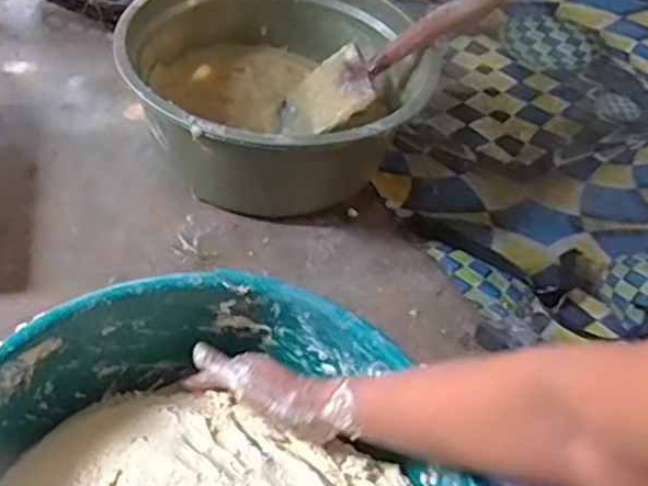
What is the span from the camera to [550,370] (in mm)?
415

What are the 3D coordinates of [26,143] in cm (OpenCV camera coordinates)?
(-45.3, -15.2, 99.5)

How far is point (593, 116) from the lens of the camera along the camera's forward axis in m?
1.163

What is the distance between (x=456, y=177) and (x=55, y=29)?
2.516 ft

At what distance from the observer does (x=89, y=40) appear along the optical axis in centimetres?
120.4

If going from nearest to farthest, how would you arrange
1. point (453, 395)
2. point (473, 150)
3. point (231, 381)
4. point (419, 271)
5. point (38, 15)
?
point (453, 395)
point (231, 381)
point (419, 271)
point (473, 150)
point (38, 15)

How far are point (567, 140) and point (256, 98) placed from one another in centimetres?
48.7

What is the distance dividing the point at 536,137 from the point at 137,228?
638mm

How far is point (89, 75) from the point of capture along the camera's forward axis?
43.94 inches

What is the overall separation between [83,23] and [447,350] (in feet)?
2.898

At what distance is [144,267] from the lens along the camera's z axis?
85.4cm

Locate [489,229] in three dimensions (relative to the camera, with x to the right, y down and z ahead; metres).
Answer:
(0.220, -0.019, 0.976)

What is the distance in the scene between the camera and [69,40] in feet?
3.933

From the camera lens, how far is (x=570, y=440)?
1.342 feet

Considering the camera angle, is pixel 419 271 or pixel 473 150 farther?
pixel 473 150

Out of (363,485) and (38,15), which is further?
(38,15)

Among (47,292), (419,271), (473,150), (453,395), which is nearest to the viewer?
(453,395)

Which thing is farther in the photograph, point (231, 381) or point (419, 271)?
point (419, 271)

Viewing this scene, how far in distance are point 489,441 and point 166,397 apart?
1.067 ft

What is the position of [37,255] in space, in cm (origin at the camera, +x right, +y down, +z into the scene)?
(-36.5, 1.6, 84.0)

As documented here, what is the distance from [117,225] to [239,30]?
1.364 feet

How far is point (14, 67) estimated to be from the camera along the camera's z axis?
110.3cm

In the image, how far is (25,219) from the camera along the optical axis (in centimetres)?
88.0
